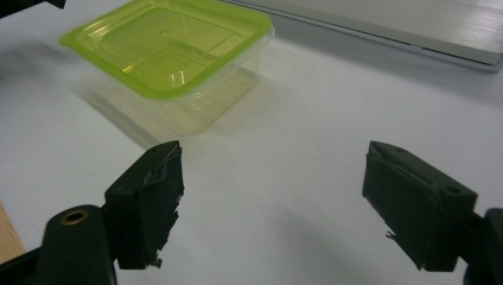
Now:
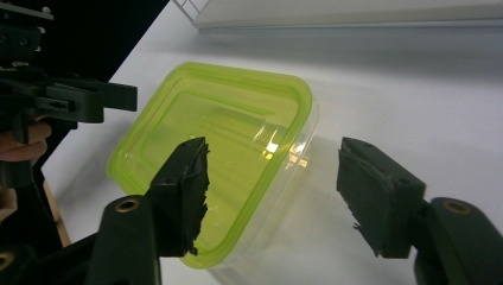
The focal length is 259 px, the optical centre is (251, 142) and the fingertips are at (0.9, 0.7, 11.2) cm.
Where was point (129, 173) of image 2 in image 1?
[89, 49]
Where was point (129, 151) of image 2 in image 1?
[93, 32]
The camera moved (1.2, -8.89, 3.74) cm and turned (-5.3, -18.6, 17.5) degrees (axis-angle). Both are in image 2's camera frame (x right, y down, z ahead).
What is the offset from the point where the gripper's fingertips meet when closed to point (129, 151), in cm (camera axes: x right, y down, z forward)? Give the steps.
Match in image 1: (93, 32)
Lens distortion: small
Without the rotation = (93, 32) rotated by (5.3, 18.6, -17.5) degrees = (163, 57)
Disparity in y = 57 - 151 = -94 px
Pixels from centre = 57 - 142 = -85 px
Depth = (focal length * move down - pixels from centre * move ahead) / disparity = (259 * (-8.89) - (-85) * 3.74) / (-94) = (-2302.51 - (-317.9)) / (-94) = -1984.61 / (-94) = 21.1 cm
Right of the camera = (x - centre x) * depth / focal length = (129 - 251) * 21.1 / 259 = -9.9 cm
Down from the camera = (y - centre y) * depth / focal length = (151 - 142) * 21.1 / 259 = 0.7 cm
From the fingertips = (right, down, depth) - fingertips = (-9.9, 0.7, 21.1) - (0.9, 0.7, 11.2) = (-10.8, 0.0, 9.9) cm
Would closing now pinch that exact spot? no
